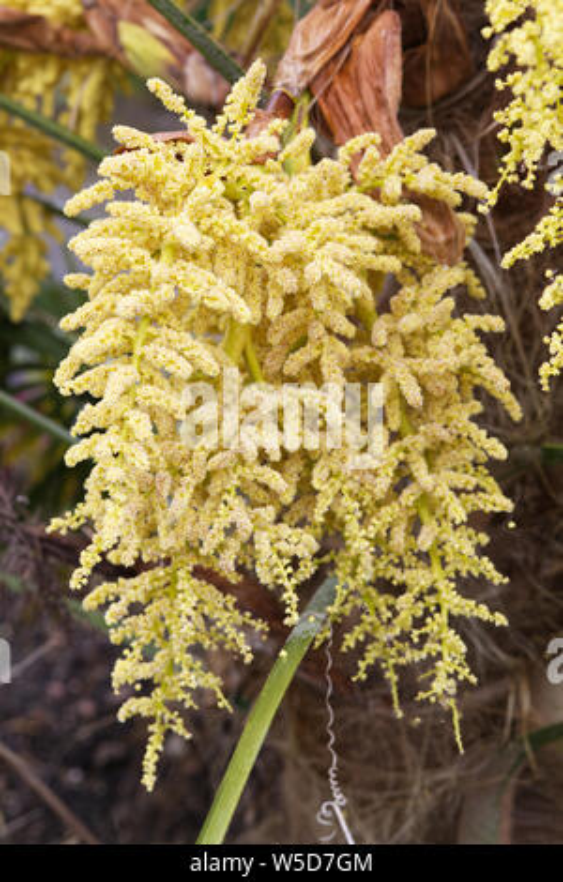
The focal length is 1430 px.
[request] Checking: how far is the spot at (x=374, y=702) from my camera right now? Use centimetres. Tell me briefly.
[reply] Maybe 95.4 cm.
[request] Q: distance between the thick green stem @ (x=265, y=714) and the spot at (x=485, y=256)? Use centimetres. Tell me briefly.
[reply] Looks like 31.6 cm.
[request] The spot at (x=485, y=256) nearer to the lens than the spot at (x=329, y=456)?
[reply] No
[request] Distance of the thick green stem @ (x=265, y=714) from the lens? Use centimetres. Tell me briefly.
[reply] I'd say 74.4 cm.
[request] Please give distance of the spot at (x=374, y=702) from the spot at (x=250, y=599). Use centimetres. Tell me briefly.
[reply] About 17.2 cm apart.
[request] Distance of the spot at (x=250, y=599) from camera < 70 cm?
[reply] No
